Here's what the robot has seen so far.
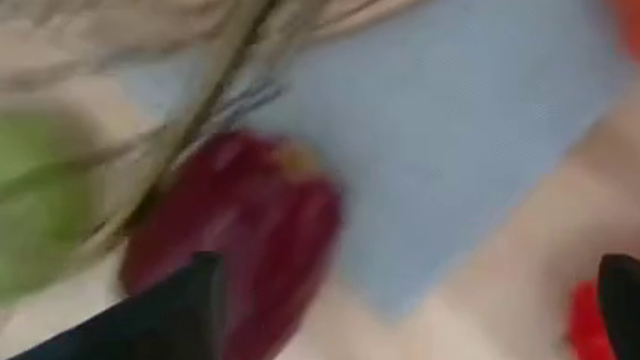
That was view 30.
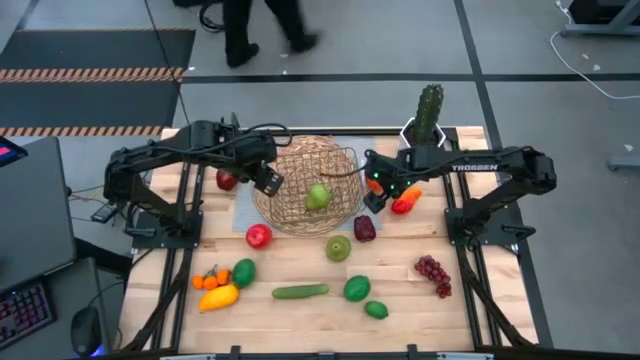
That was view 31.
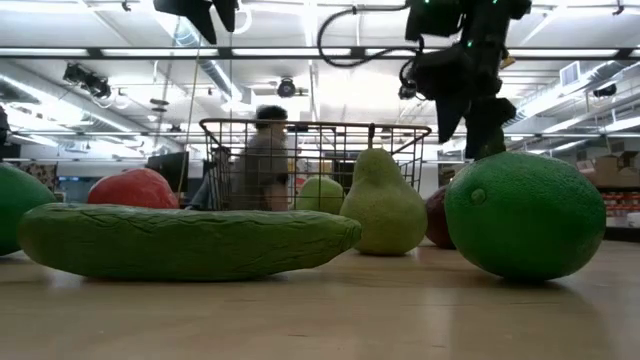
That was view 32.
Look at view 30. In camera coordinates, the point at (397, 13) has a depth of 21.4 cm.
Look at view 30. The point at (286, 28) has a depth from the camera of 21.6 cm.
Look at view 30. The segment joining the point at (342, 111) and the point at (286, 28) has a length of 3.7 cm.
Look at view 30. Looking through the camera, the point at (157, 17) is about 22.8 cm away.
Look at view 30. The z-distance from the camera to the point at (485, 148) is 21.6 cm.
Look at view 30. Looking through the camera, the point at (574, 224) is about 21.3 cm away.
